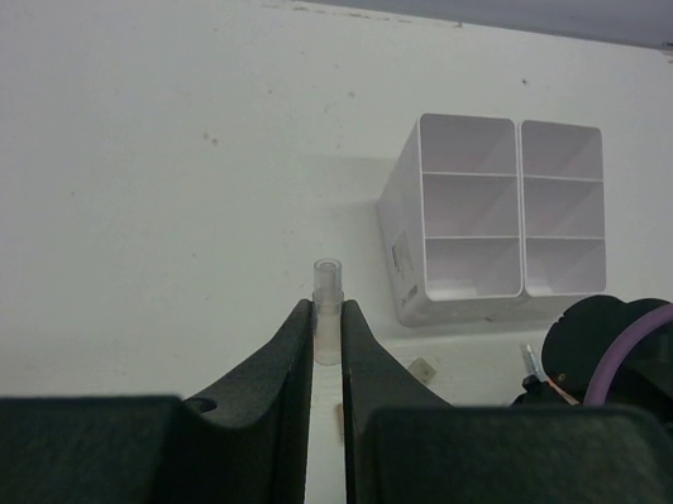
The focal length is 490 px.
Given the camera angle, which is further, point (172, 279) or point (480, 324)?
point (480, 324)

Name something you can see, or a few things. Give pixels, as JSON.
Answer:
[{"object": "small clear cap", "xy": [327, 288]}]

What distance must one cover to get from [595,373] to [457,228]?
291 mm

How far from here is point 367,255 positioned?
492 millimetres

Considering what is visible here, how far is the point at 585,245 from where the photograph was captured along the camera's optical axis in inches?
17.97

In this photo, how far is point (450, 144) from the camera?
446 millimetres

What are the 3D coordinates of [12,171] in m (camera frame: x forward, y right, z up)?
(0.449, -0.292, 0.073)

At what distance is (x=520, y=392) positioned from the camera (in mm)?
459

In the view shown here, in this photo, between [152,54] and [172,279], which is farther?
[152,54]

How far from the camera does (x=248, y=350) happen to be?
42.1 cm

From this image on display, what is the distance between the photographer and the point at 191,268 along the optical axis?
17.52 inches

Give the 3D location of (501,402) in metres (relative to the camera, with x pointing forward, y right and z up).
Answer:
(0.450, 0.153, -0.139)

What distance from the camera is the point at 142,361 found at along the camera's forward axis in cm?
39.8

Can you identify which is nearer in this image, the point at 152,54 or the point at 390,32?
the point at 152,54

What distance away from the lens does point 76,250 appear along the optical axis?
42.8 centimetres

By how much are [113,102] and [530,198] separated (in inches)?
16.84

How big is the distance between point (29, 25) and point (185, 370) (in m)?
0.413

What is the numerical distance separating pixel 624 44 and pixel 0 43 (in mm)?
905
